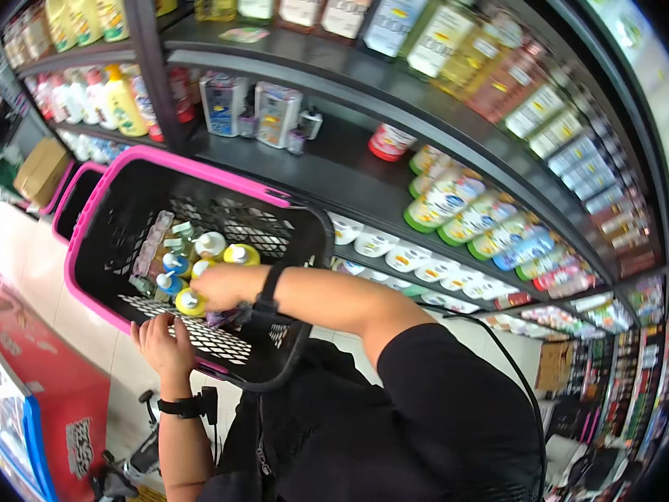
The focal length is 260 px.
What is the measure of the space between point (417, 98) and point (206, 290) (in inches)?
19.72

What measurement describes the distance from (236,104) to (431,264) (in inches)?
32.05

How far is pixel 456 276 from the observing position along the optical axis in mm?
922

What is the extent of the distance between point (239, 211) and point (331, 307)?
0.65m

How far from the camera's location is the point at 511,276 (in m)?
0.78

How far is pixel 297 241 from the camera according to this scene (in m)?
0.62

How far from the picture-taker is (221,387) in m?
0.37

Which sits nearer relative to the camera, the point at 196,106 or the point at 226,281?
the point at 226,281

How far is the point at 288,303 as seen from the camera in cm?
35.4

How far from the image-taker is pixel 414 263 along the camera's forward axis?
91.5 cm

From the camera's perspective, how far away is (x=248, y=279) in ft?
1.21

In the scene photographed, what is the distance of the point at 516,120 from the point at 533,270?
1.850ft

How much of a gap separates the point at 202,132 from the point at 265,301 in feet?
1.74

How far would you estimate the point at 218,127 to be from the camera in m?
0.55

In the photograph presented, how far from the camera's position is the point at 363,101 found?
327 millimetres

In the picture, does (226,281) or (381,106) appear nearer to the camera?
(381,106)

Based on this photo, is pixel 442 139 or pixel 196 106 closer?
pixel 442 139

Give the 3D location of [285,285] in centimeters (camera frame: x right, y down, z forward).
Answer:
(-6.8, 4.8, 35.7)

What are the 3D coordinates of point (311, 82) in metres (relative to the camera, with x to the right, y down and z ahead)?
(-0.032, -0.242, 0.313)

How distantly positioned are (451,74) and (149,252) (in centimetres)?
81.9

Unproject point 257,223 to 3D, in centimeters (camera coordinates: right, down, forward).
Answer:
(-30.1, -10.5, 96.8)
